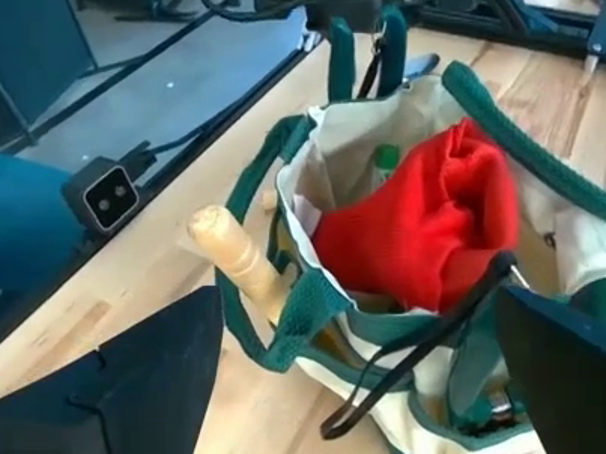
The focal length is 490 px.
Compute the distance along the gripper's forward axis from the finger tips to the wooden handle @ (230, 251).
6.7 cm ahead.
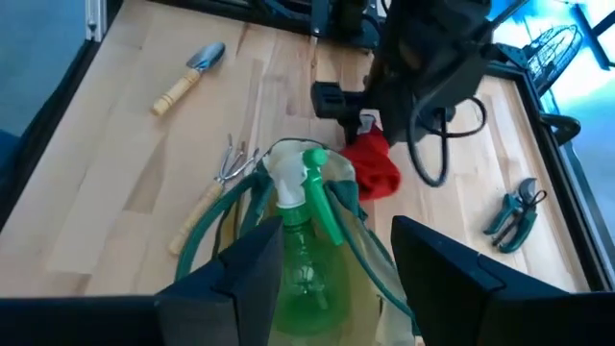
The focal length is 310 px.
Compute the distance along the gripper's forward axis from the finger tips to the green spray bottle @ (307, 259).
11.1 cm ahead.
